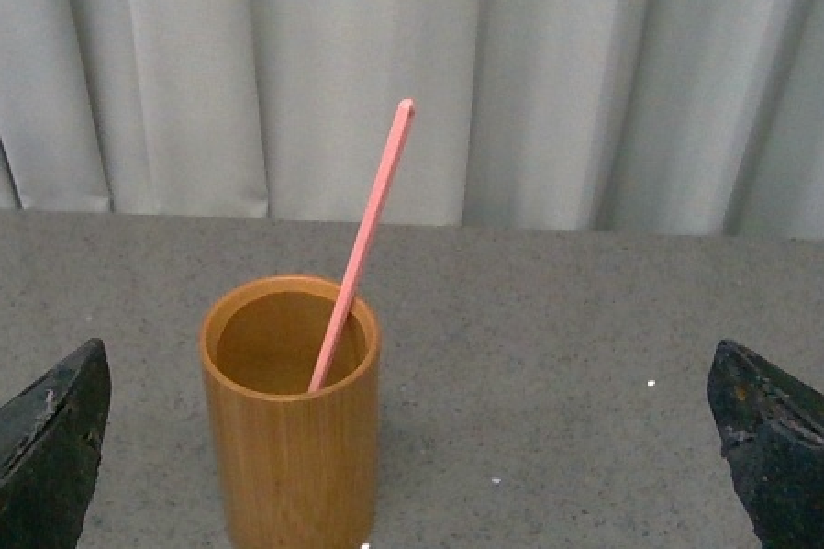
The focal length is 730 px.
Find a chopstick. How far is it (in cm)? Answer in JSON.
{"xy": [360, 243], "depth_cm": 33.8}
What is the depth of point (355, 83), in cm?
58.1
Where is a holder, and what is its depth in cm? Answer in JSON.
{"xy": [289, 478], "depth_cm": 32.0}
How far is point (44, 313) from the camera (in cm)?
53.5
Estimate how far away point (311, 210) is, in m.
0.652
